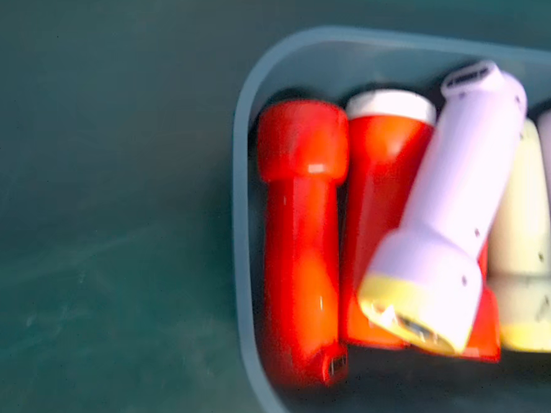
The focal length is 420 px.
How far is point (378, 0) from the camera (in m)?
0.264
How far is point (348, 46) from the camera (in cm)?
17.7
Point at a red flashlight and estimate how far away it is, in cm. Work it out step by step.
Location: (301, 128)
Endpoints: (264, 243), (337, 243)
Size in pixels = 337 − 264 = 73 px
Real size ≈ 3.3 cm
Depth = focal length × real size ÷ size in pixels = 420 × 3.3 ÷ 73 = 19.0 cm
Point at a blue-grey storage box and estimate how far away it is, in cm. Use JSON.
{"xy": [347, 61], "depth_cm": 18.6}
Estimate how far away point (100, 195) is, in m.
0.201
